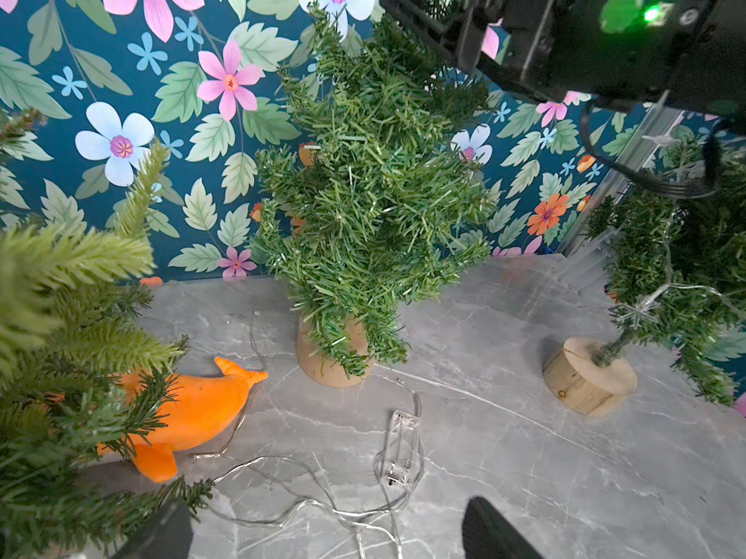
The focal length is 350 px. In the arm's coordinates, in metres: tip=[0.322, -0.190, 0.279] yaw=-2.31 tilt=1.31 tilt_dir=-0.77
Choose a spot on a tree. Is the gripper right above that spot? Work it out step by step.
Tree: pixel (386, 190)
Spot straight below the gripper: below the image
Gap right in the image ~ 0.038 m
Gap up in the image ~ 0.205 m
Image right, in the arm's axes = (cos(yaw), sin(yaw)) = (cos(-2.31), sin(-2.31)) = (-0.674, -0.739)
Image up, in the arm's axes = (-sin(yaw), cos(yaw)) = (0.739, -0.674)
Move = gap right * image right + gap up * image up = 0.038 * (-0.674, -0.739) + 0.205 * (0.739, -0.674) = (0.126, -0.166) m
Goal = tip + move = (0.322, -0.190) + (0.126, -0.166) = (0.448, -0.356) m
Distance to move = sqrt(0.126**2 + (-0.166)**2) = 0.208 m
Lined up (within 0.02 m)? 0.208 >= 0.02, so no
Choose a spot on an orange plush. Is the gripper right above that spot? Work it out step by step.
Orange plush: pixel (201, 410)
Spot straight below the gripper: below the image
Gap right in the image ~ -0.103 m
Gap up in the image ~ 0.165 m
Image right, in the arm's axes = (cos(yaw), sin(yaw)) = (cos(-2.31), sin(-2.31)) = (-0.674, -0.739)
Image up, in the arm's axes = (-sin(yaw), cos(yaw)) = (0.739, -0.674)
Move = gap right * image right + gap up * image up = -0.103 * (-0.674, -0.739) + 0.165 * (0.739, -0.674) = (0.191, -0.035) m
Goal = tip + move = (0.322, -0.190) + (0.191, -0.035) = (0.513, -0.225) m
Distance to move = sqrt(0.191**2 + (-0.035)**2) = 0.194 m
Lined up (within 0.02 m)? 0.194 >= 0.02, so no
